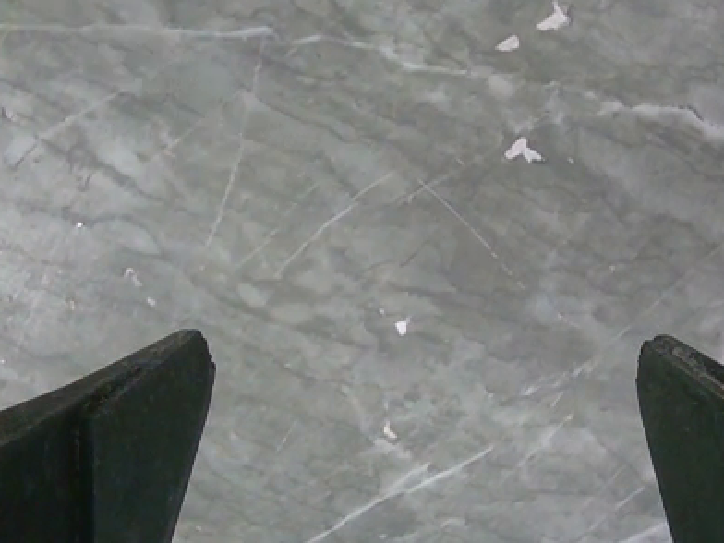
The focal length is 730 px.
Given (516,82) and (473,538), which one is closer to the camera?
(516,82)

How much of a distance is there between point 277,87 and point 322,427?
10.9 cm

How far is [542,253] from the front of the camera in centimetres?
22.9

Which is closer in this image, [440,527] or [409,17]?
[409,17]

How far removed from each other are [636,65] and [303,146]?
0.349ft

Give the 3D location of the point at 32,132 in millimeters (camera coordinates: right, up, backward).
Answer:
(-98, 42, -230)

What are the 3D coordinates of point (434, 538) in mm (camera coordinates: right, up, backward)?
(25, -91, -248)

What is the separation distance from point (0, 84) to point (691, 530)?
0.22 metres

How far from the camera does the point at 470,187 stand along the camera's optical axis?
22.6 centimetres

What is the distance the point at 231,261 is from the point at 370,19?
0.282 ft

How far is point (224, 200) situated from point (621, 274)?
0.13 meters

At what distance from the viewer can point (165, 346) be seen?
0.444 feet

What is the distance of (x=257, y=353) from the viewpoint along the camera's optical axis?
23.9 centimetres

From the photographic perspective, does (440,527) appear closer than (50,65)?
No

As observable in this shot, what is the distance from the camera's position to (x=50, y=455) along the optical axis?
0.304ft

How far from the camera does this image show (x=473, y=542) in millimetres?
248

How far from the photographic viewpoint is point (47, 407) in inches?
4.15

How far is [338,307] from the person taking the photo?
23.5cm

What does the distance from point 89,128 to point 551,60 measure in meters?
0.14

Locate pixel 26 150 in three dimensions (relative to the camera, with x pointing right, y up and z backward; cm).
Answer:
(-10.0, 3.7, -23.1)

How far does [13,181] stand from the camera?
0.765 feet
